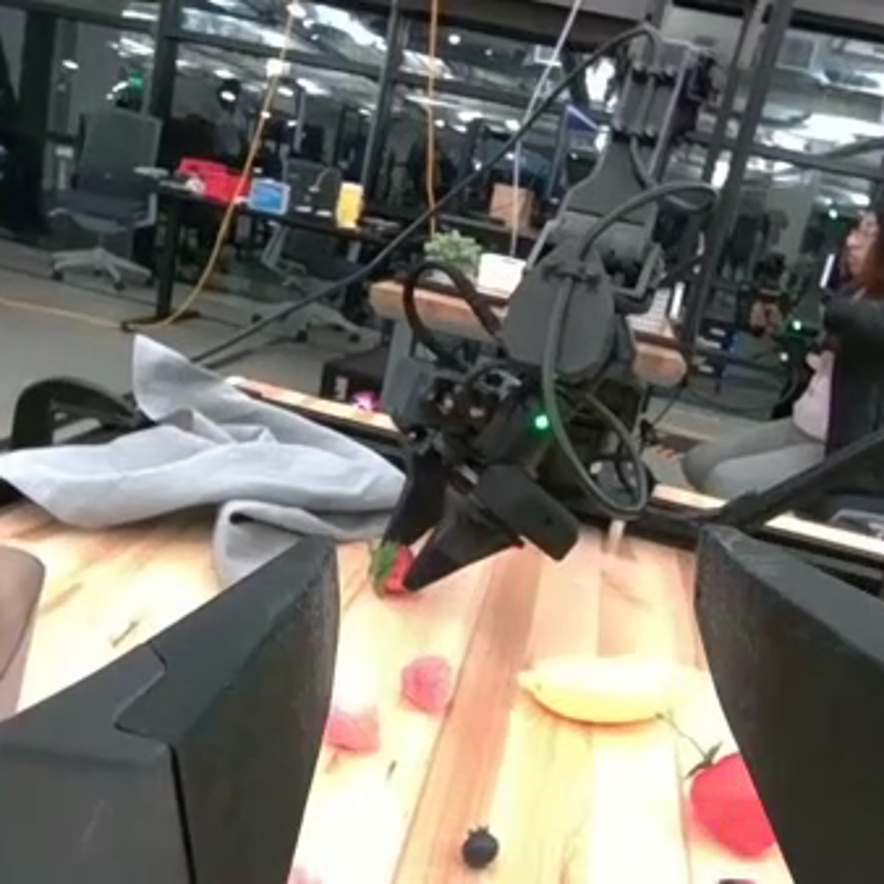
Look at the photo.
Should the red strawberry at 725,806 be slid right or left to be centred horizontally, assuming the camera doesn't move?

left

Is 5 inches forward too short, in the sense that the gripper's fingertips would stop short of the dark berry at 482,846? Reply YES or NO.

YES

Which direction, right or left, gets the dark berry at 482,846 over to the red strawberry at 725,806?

right

